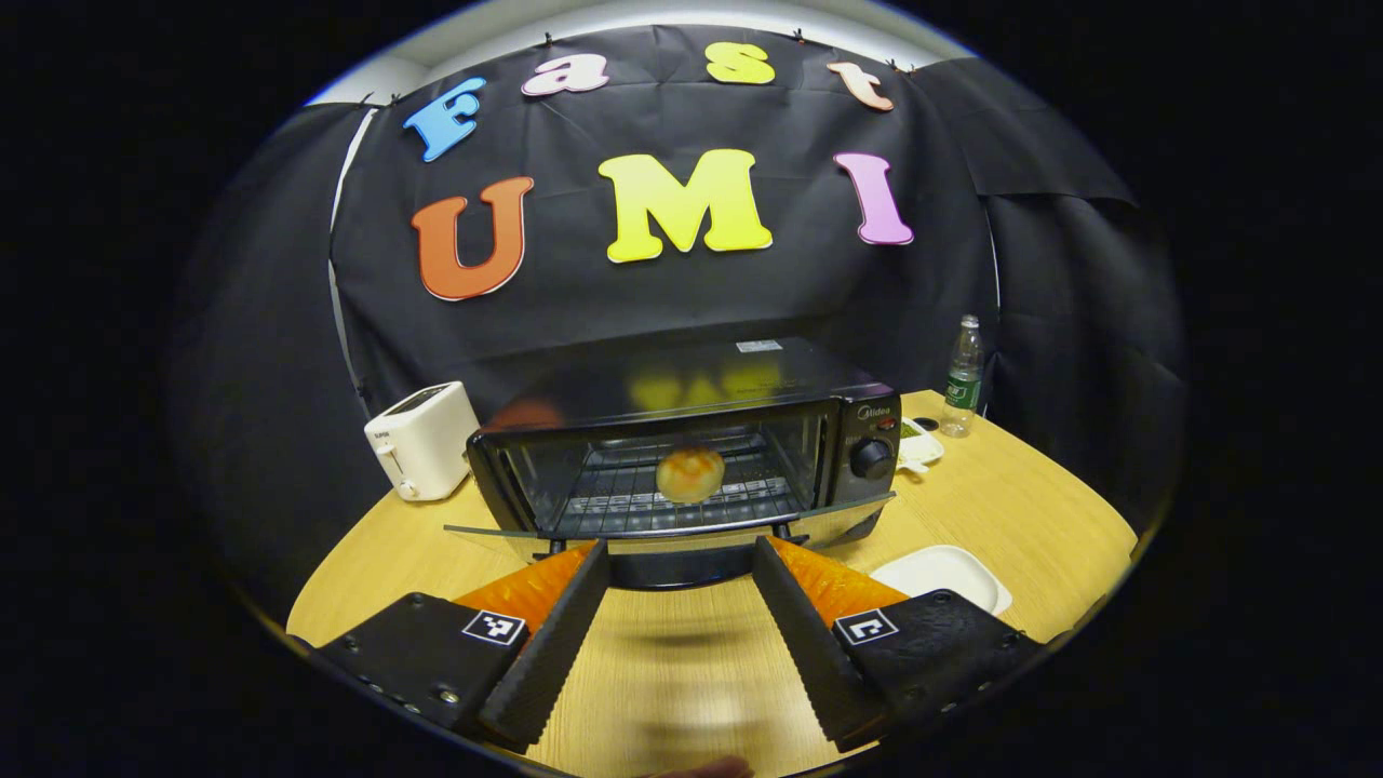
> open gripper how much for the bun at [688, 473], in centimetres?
Something like 6.3 centimetres.
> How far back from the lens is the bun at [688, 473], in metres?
That's 0.307 metres.
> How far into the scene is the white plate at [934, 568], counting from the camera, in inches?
The depth is 8.6 inches.
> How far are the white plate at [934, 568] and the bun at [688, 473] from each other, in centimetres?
Around 26.4 centimetres, point to point.
